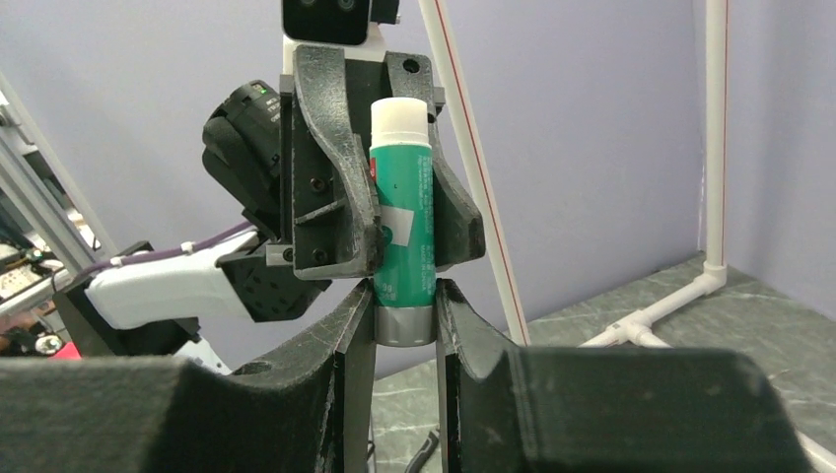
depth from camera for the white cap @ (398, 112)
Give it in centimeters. Approx. 13.0 centimeters
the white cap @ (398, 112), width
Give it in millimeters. Approx. 17 millimeters
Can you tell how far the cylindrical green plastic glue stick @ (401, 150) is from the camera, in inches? Approx. 5.1 inches
